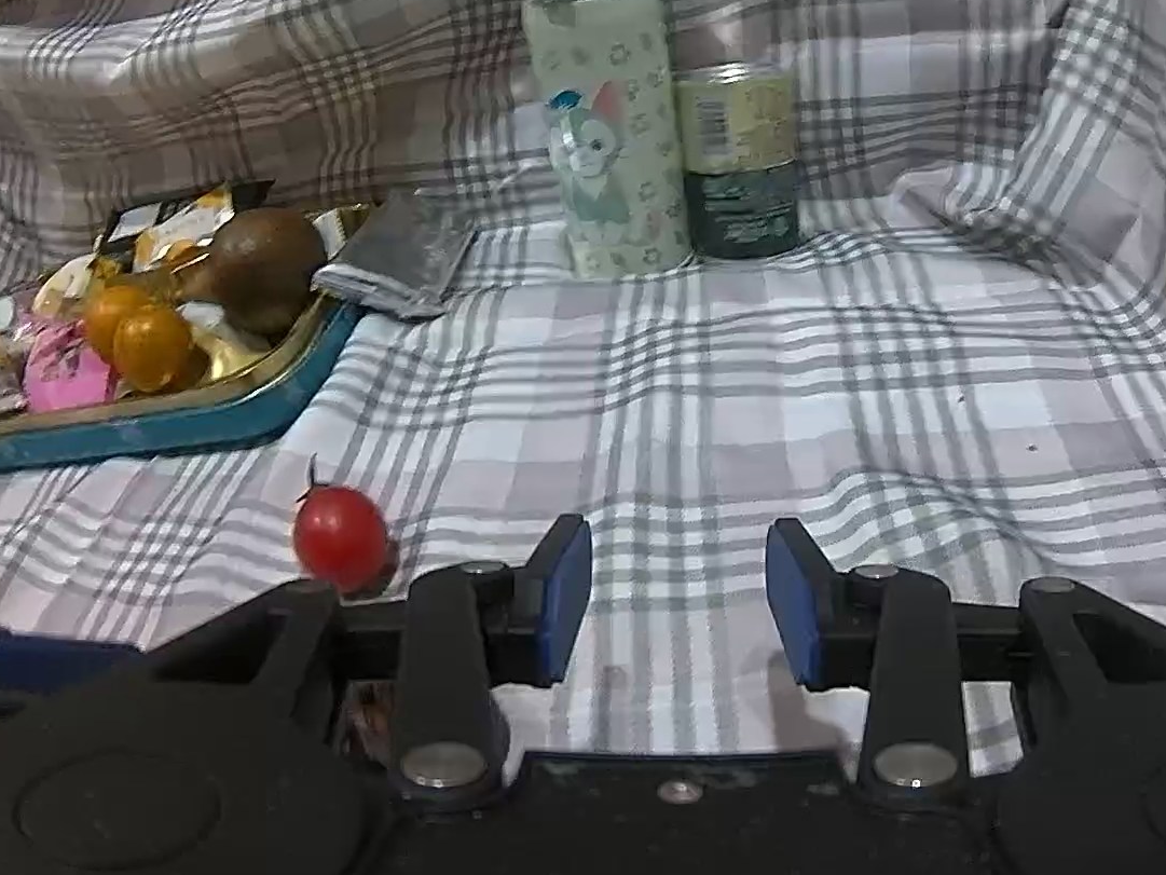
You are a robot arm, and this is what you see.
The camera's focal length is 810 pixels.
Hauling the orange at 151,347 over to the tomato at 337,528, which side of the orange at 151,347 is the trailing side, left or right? Left.
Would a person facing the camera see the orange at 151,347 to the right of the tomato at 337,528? Yes.
